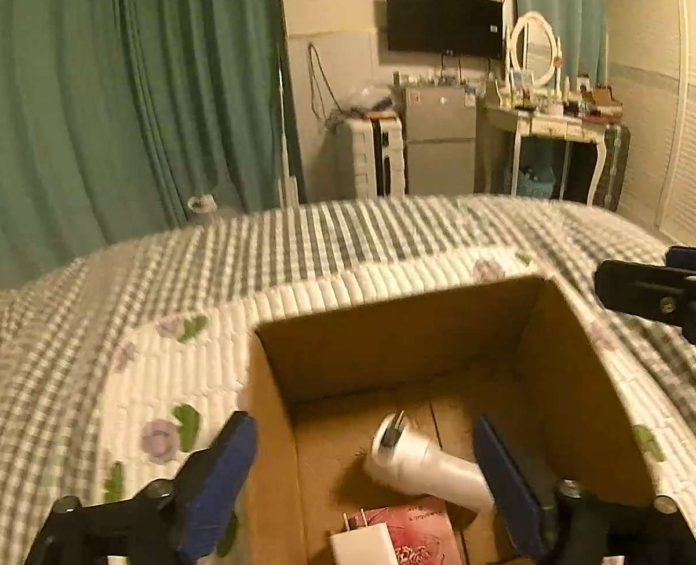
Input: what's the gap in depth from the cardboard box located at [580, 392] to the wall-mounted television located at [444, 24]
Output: The depth gap between the cardboard box located at [580, 392] and the farther wall-mounted television located at [444, 24] is 144.8 cm.
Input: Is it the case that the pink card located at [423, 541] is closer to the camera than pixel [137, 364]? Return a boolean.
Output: true
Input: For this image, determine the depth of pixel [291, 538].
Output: The depth of pixel [291, 538] is 18.1 cm.
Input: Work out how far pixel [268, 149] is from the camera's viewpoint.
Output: Pixel [268, 149] has a depth from the camera of 205.5 cm.
